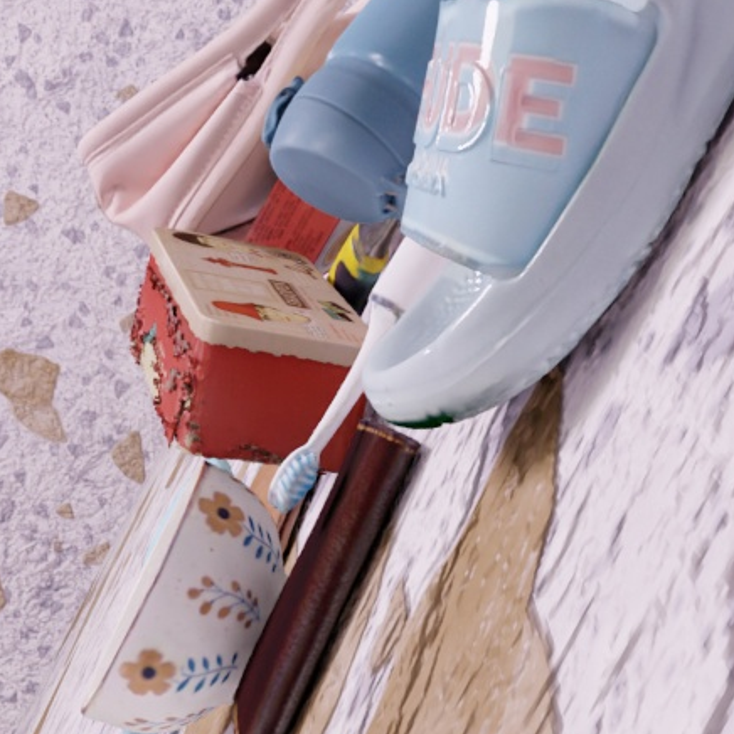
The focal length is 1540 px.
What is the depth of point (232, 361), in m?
0.684
